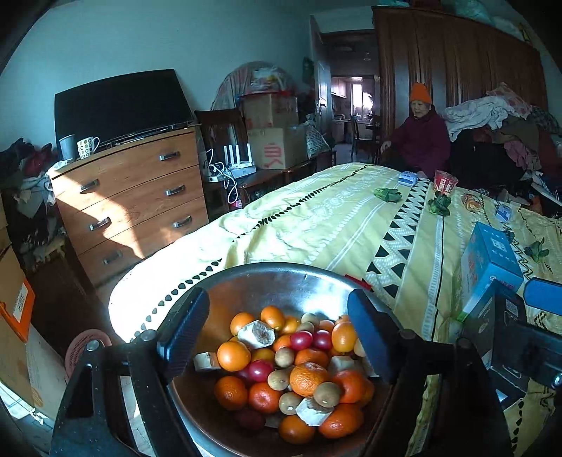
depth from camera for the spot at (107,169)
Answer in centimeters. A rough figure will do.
About 67 cm.
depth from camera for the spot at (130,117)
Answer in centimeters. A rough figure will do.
About 79 cm.
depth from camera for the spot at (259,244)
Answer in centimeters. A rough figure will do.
About 50 cm.
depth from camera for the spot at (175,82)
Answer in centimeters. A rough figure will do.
About 102 cm.
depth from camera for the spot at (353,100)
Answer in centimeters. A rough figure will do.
About 431 cm.
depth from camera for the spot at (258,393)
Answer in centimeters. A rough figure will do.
About 18 cm.
